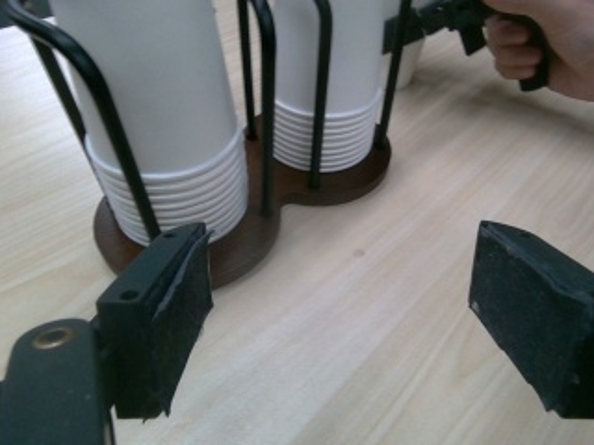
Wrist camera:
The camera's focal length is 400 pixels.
how far between the stacks seen at (164, 119) and pixel (179, 47)
Give it in centimeters. Roughly is fine. Number only.
3
how far between pixel (192, 43) and pixel (331, 351)
Give it in centimeters. Roughly is fine. Number only.
15
how far between pixel (206, 158) and pixel (147, 50)
Give it in centimeters. Roughly is fine. Number only.
5
